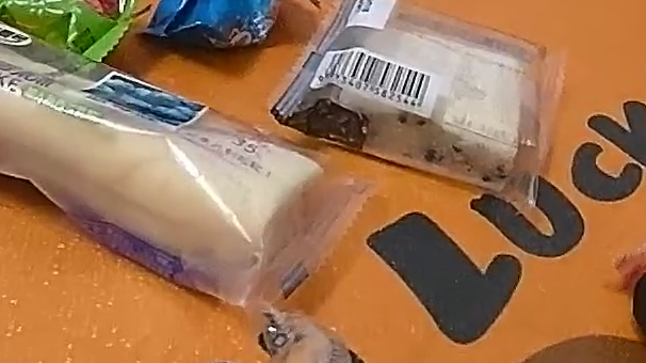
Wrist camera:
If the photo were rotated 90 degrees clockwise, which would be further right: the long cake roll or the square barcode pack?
the square barcode pack
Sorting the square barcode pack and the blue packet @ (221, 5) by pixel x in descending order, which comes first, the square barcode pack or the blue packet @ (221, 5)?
the square barcode pack
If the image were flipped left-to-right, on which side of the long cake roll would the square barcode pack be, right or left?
left
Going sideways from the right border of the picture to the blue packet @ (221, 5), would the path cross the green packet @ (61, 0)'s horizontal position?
no
